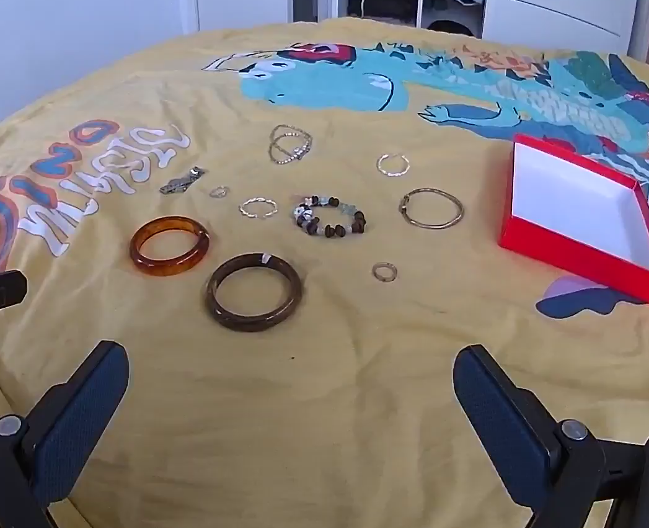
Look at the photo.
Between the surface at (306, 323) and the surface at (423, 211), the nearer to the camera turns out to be the surface at (306, 323).
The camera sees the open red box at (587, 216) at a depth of 15.4 inches.
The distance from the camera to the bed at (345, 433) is 8.7 inches.
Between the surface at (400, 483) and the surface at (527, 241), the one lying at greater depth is the surface at (527, 241).
